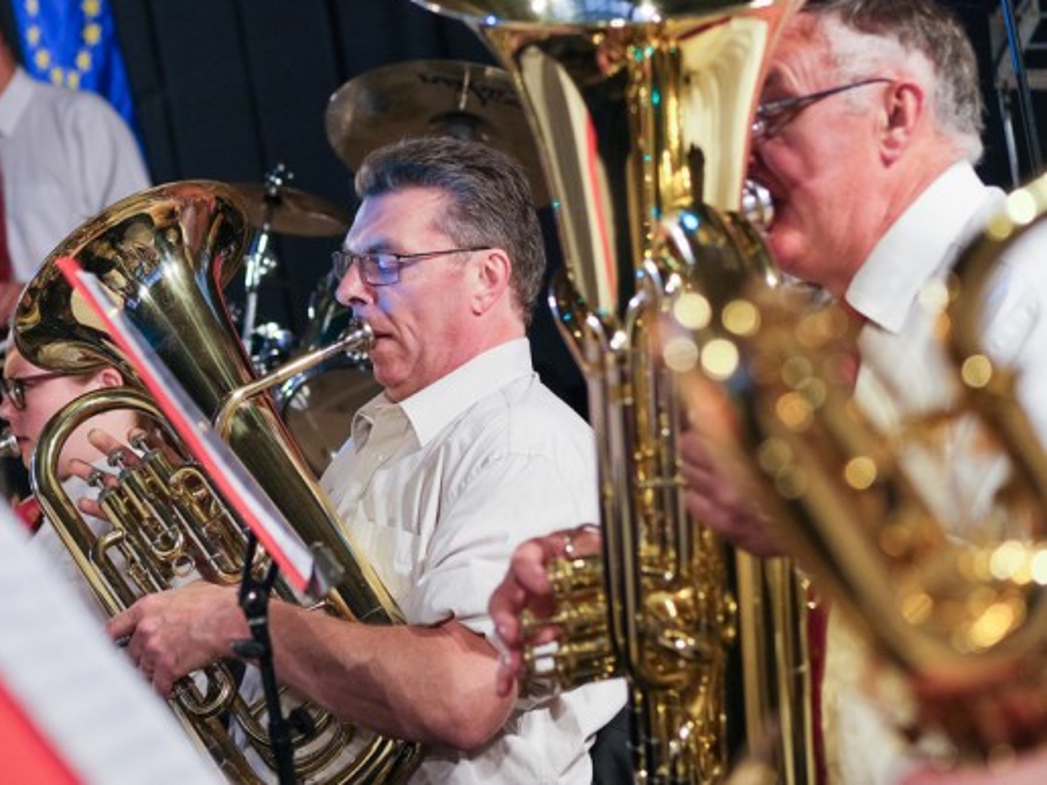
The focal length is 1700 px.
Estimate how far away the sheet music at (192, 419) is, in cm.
153.6
